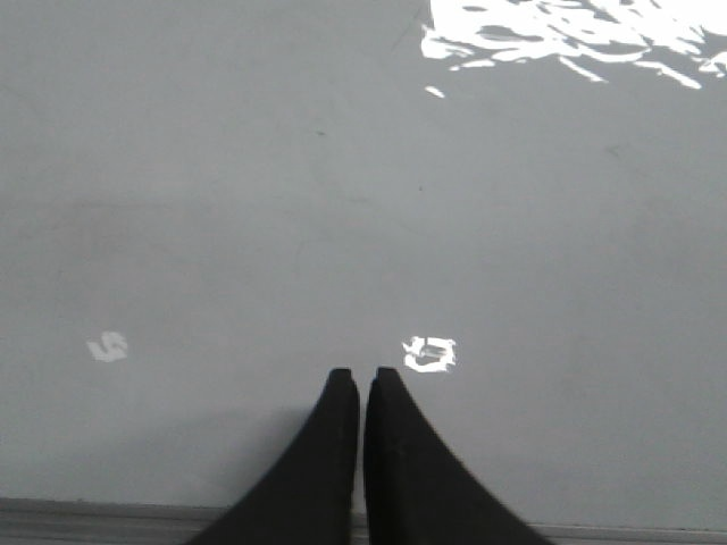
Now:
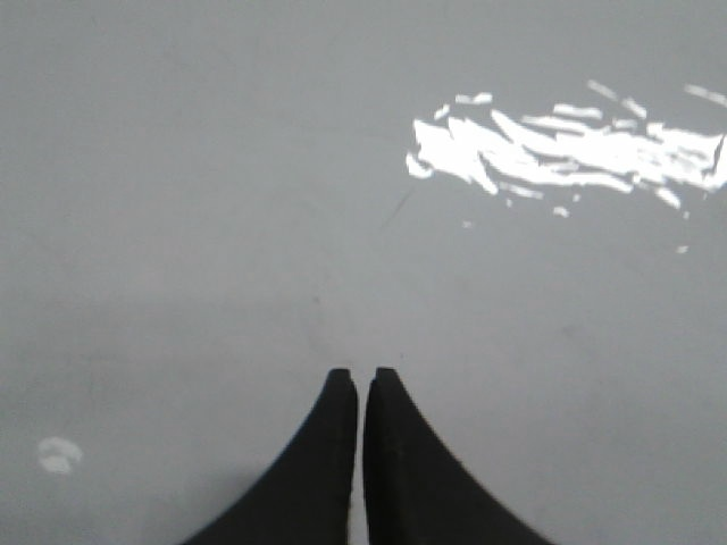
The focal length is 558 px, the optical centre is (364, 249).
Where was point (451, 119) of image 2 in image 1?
out of view
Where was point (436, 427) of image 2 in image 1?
[465, 275]
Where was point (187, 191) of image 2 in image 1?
[167, 20]
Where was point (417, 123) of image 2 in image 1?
out of view
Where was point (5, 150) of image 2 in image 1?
out of view
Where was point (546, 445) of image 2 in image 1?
[589, 289]
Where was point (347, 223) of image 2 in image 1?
[355, 50]
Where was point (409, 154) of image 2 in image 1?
out of view
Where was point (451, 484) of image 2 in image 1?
on the gripper
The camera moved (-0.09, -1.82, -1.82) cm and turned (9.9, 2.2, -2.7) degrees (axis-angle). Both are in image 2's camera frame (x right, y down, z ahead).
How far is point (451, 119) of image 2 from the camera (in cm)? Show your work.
Match in image 1: out of view, so can't triangulate
Depth ≈ 18.1 cm
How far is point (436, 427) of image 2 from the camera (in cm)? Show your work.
Match in image 1: (465, 275)
Lens distortion: small
Corrected for the turn = (465, 275) rotated by (-9.9, -2.2, 2.7) degrees = (441, 377)
Disparity in y = 377 - 427 = -50 px
Pixels from centre = 377 - 249 = 128 px
Depth = (focal length · move down - pixels from centre · move ahead) / disparity = (558 · (-1.82) - 128 · (-1.82)) / (-50) = (-1015.56 - (-232.96)) / (-50) = -782.6 / (-50) = 15.7 cm
